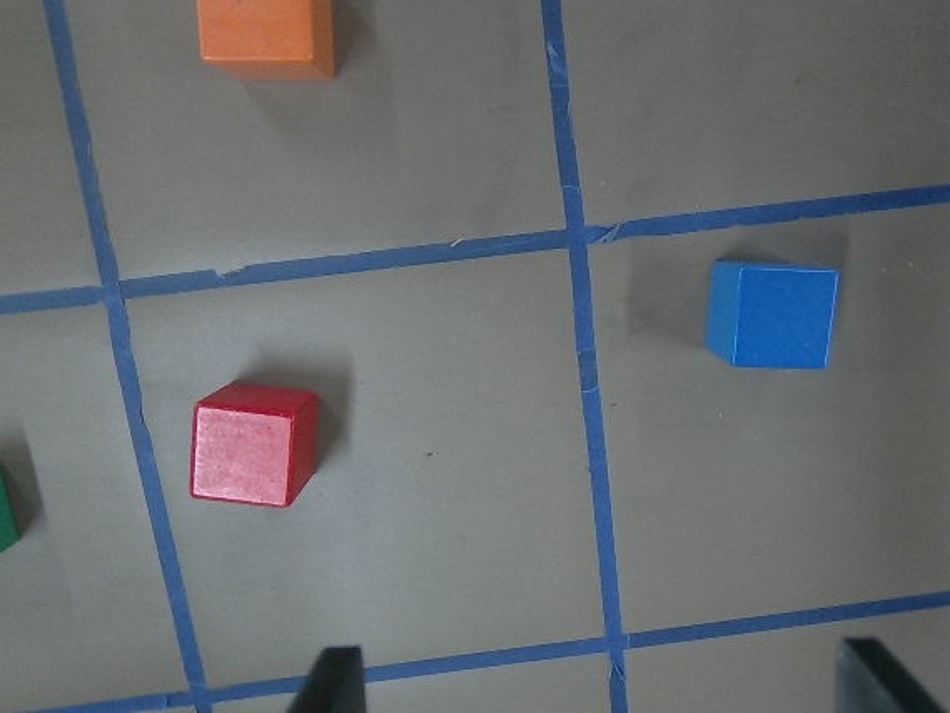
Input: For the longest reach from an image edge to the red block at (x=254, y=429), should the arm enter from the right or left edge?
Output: Right
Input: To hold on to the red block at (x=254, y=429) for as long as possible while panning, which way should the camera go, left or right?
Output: Left
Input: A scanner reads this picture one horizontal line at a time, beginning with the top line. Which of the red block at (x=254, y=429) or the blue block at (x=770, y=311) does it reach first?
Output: The blue block
